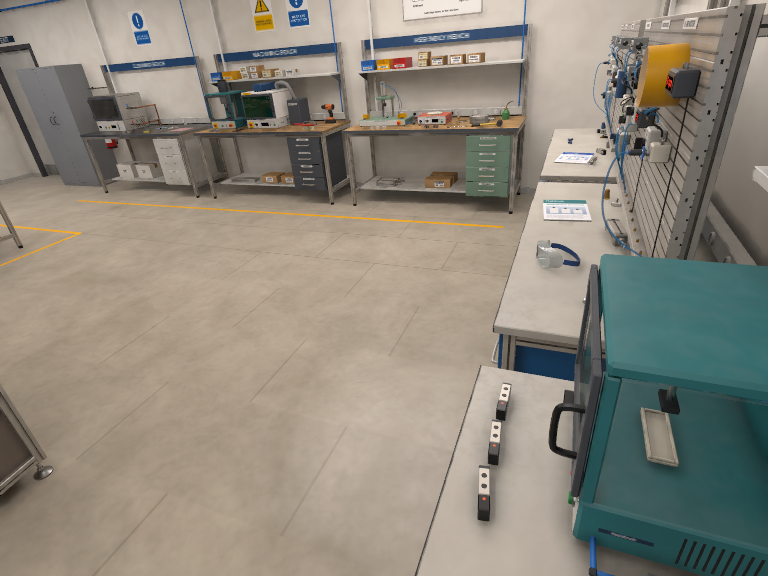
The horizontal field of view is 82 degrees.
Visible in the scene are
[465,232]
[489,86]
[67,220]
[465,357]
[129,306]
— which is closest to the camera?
[465,357]

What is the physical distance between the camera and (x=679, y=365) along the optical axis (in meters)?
0.567

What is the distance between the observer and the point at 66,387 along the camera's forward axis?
105.72 inches

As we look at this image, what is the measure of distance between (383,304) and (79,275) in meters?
3.019

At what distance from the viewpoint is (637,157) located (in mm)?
1832

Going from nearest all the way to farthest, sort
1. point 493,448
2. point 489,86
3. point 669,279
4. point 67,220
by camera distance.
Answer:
point 669,279 → point 493,448 → point 489,86 → point 67,220

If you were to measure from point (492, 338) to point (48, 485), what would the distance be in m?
2.436

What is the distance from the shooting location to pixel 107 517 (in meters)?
1.881

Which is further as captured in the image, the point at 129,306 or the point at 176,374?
the point at 129,306

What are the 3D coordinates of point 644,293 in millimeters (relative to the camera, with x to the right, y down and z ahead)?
(428, 9, 725)

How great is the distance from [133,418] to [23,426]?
0.500m

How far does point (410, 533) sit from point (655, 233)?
1379 millimetres

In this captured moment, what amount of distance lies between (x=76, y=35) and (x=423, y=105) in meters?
5.479

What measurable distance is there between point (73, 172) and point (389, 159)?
5.531 meters

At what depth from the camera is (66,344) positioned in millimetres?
3114

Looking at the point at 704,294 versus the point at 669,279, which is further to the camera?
the point at 669,279

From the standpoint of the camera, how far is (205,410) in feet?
7.913

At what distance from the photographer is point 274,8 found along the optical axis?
209.41 inches

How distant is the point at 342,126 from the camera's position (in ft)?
17.882

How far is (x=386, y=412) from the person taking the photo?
2.292 meters

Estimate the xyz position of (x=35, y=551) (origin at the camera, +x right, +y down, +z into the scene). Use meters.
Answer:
(-1.399, 1.058, 1.771)

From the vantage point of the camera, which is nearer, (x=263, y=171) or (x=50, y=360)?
(x=50, y=360)

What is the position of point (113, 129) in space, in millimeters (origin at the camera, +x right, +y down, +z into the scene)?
(-3944, -2311, 6431)
